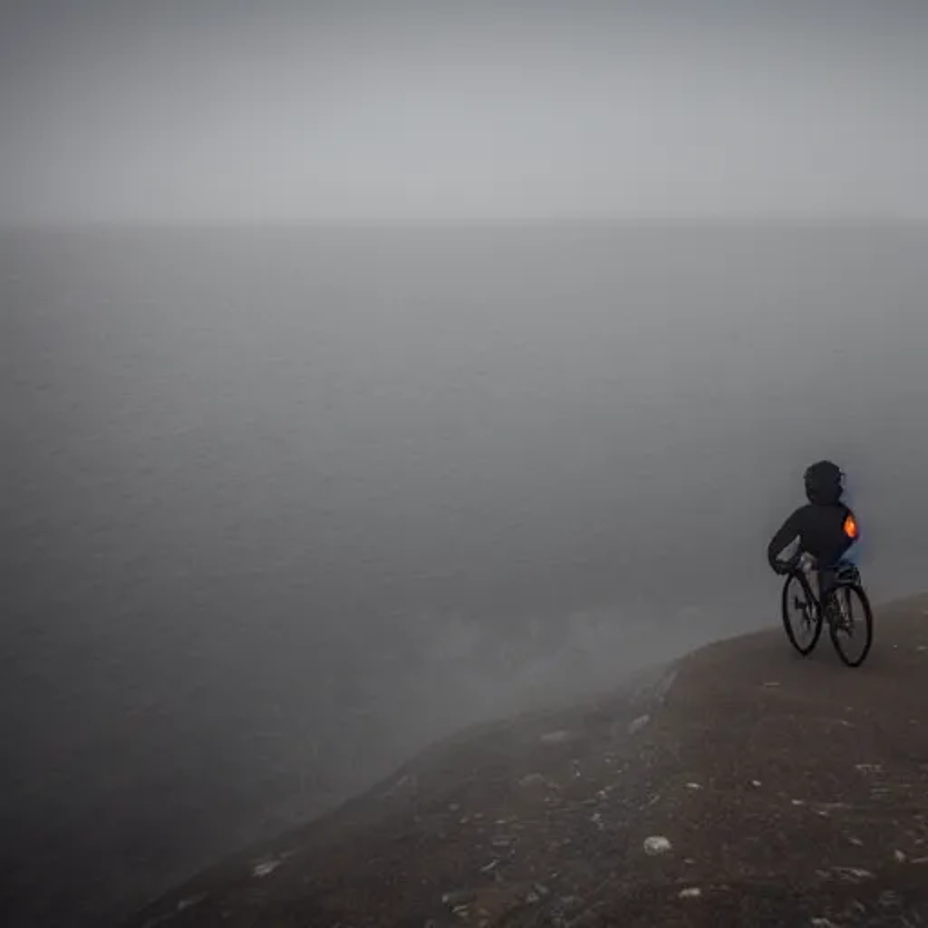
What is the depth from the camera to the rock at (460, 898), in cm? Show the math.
Edge pixels: (441, 900), (475, 894)
Real size across the line of sight: about 35.4 cm
Size in the image = sqrt((475 - 441)^2 + (900 - 894)^2) = 35 px
Focal length: about 870 px
Distance = focal length * real size / size in the image = 870 * 35.4 / 35 = 879.9 cm
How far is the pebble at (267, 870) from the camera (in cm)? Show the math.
Edge pixels: (252, 873), (279, 862)
Real size across the line of sight: about 39.2 cm
Size in the image = sqrt((279 - 252)^2 + (873 - 862)^2) = 29 px
Distance = focal length * real size / size in the image = 870 * 39.2 / 29 = 1176.0 cm
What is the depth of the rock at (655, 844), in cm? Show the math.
Edge pixels: (642, 845), (671, 845)
Real size across the line of sight: about 28.6 cm
Size in the image = 671 - 642 = 29 px
Distance = focal length * real size / size in the image = 870 * 28.6 / 29 = 858.0 cm
